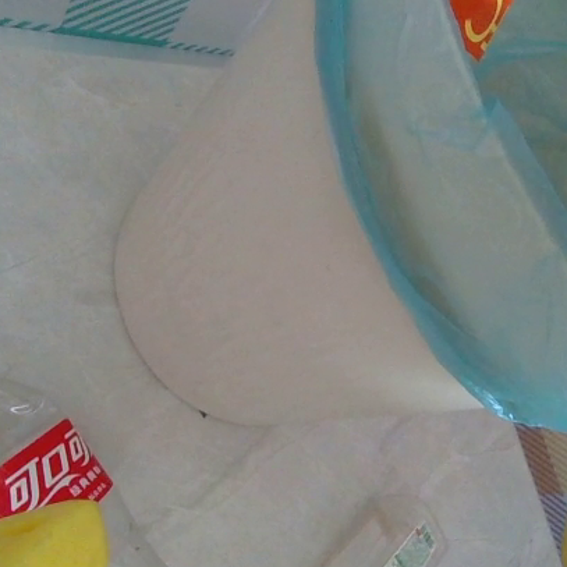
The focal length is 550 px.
the teal bag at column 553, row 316 L/R of the jaws ... right
fingertips to the teal bag along approach axis (inches) ... 2.9
